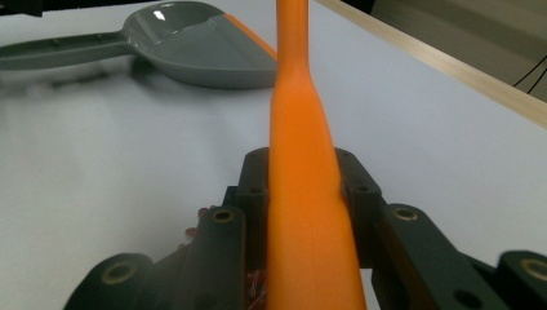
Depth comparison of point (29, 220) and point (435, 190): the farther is point (435, 190).
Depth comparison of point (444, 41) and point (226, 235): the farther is point (444, 41).
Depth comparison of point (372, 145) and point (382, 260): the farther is point (372, 145).
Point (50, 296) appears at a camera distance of 13.7 centimetres.
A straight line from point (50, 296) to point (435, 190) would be 24.0 centimetres long.
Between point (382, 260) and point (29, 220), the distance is 19.5 centimetres.
